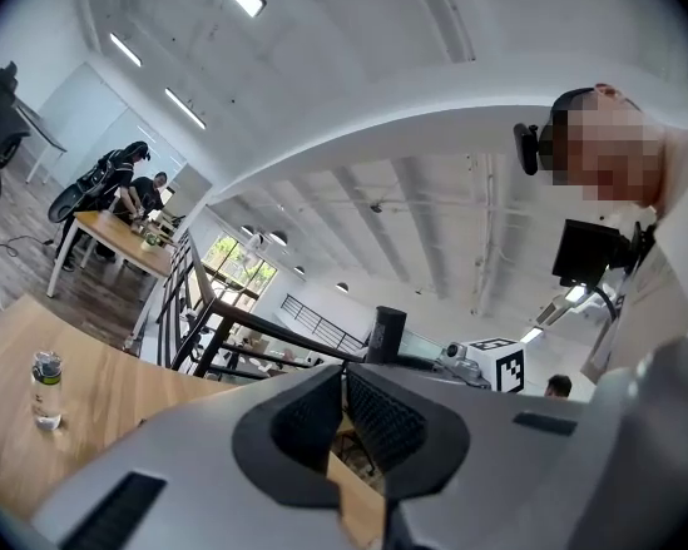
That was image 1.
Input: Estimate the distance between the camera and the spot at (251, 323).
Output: From where the picture was taken, the spot at (251, 323) is about 109 centimetres away.
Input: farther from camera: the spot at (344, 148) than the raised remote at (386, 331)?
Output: yes
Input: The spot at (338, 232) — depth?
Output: Measured from the camera, the spot at (338, 232) is 567 centimetres away.
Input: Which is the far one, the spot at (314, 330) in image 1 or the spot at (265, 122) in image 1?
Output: Seen from the camera, of the spot at (314, 330) in image 1 and the spot at (265, 122) in image 1 the further one is the spot at (314, 330) in image 1.
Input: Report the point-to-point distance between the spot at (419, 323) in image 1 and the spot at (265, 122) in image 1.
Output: The actual distance between the spot at (419, 323) in image 1 and the spot at (265, 122) in image 1 is close to 700 centimetres.
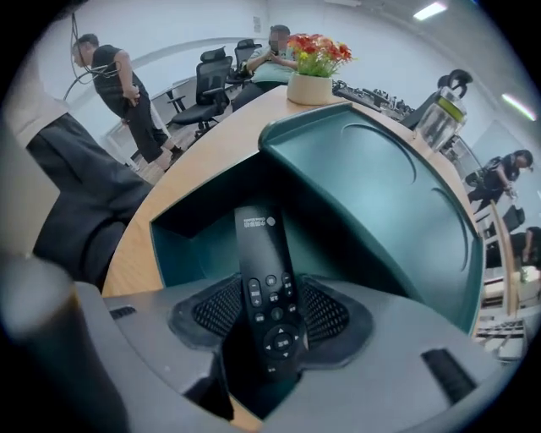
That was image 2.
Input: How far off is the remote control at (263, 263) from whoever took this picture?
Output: The distance between the lens and the remote control at (263, 263) is 10 centimetres.
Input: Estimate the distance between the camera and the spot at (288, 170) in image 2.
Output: Seen from the camera, the spot at (288, 170) in image 2 lies at a depth of 9 centimetres.
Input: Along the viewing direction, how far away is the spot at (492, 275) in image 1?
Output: The camera sees the spot at (492, 275) in image 1 at a depth of 329 centimetres.
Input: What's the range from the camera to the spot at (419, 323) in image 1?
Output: The distance between the camera and the spot at (419, 323) in image 1 comes out to 605 centimetres.
